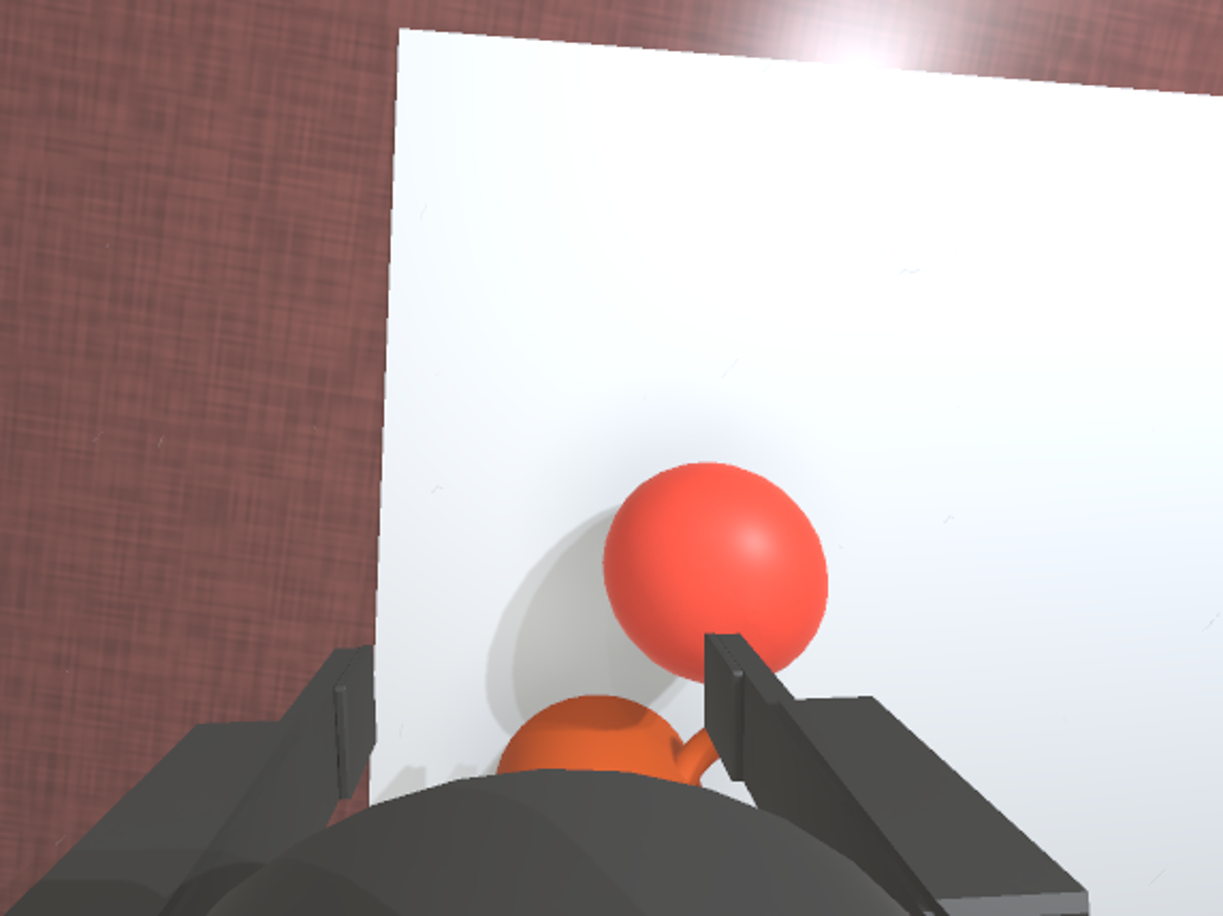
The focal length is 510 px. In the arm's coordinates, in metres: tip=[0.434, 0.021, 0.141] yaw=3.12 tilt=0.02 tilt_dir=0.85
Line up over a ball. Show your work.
Ball: at (713, 566)
Where the gripper would land: (540, 545)
Error right in the image ≈ 0.045 m
Error up in the image ≈ 0.013 m (measured in the arm's xy plane; from this camera angle, the point appears below the landing spot)
Image right, in the arm's axes = (cos(yaw), sin(yaw)) = (cos(3.12), sin(3.12)) = (-1.000, 0.022)
Image up, in the arm's axes = (-sin(yaw), cos(yaw)) = (-0.022, -1.000)
Move = error right × image right + error up × image up = 0.045 × (-1.000, 0.022) + 0.013 × (-0.022, -1.000) = (-0.045, -0.012) m
Target = tip + move = (0.434, 0.021) + (-0.045, -0.012) = (0.389, 0.009) m
Length of the move = √((-0.045)² + (-0.012)²) = 0.047 m
Already lined up (within 0.02 m)? 0.047 ≥ 0.02, so no
